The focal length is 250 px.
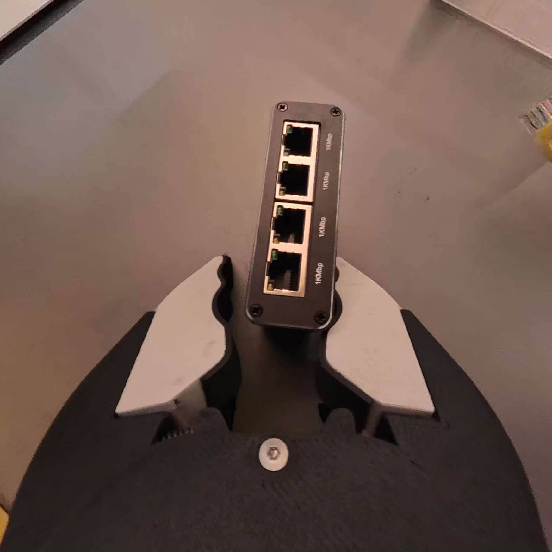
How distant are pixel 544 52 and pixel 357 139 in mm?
149

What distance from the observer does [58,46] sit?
18.8 cm

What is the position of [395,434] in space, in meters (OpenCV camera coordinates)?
(0.027, 0.035, 0.056)

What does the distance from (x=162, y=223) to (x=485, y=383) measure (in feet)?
0.651

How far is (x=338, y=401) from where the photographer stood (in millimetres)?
68

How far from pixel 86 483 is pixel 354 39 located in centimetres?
26.7

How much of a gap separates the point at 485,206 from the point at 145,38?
0.853ft

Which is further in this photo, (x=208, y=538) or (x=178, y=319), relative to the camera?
(x=178, y=319)

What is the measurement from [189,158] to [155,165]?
2.2 centimetres

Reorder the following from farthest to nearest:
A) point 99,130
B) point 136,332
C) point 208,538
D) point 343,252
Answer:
point 99,130
point 343,252
point 136,332
point 208,538

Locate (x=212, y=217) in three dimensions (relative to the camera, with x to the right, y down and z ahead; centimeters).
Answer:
(-3.8, -3.6, 15.5)

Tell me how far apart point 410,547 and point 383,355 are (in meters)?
0.041

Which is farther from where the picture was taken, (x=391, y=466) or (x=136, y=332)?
(x=136, y=332)

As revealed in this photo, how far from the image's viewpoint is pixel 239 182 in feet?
0.525

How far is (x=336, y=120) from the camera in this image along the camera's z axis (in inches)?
3.92

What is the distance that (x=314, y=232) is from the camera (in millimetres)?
89

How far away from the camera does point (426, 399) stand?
62 mm

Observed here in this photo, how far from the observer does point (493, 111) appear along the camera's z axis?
16.6cm

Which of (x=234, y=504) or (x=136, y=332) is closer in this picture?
(x=234, y=504)

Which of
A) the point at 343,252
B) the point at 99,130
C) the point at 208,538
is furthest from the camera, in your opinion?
the point at 99,130

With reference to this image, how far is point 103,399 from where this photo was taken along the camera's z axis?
0.065 metres

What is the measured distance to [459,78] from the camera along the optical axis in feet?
0.567

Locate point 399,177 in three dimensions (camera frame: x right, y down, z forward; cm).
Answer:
(7.8, -6.2, 15.8)
